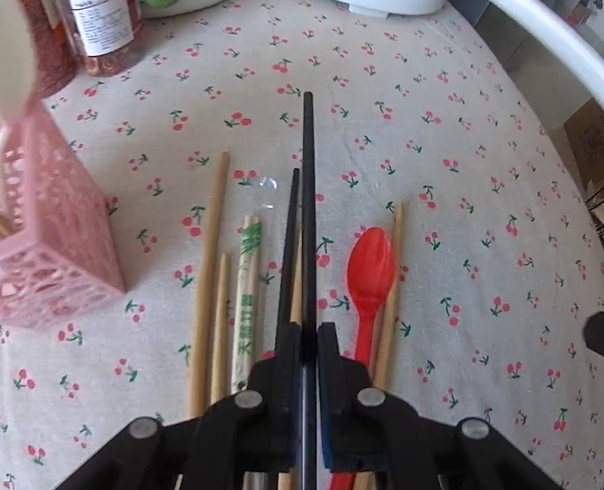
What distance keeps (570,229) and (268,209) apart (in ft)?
0.842

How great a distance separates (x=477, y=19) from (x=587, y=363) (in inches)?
18.98

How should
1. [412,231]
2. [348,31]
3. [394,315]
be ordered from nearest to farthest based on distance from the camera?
1. [394,315]
2. [412,231]
3. [348,31]

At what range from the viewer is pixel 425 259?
0.196m

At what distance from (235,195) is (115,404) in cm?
13.6

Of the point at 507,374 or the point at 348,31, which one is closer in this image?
the point at 507,374

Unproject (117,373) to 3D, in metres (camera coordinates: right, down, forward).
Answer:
(-0.096, 0.066, 0.148)

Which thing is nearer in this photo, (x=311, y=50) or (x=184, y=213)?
(x=184, y=213)

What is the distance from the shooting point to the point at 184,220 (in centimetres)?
18.2

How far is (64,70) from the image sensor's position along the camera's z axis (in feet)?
0.627

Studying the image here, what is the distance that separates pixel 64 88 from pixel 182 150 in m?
0.136

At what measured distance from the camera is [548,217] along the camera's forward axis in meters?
0.226

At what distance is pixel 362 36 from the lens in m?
0.267

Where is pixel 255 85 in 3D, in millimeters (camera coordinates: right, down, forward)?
(-34, -115, 224)

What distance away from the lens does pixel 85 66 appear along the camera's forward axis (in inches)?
7.92

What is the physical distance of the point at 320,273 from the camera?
0.183 meters

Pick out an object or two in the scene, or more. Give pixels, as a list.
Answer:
- white spoon (12, 52)
- pink holder (10, 255)

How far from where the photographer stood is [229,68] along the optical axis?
227mm
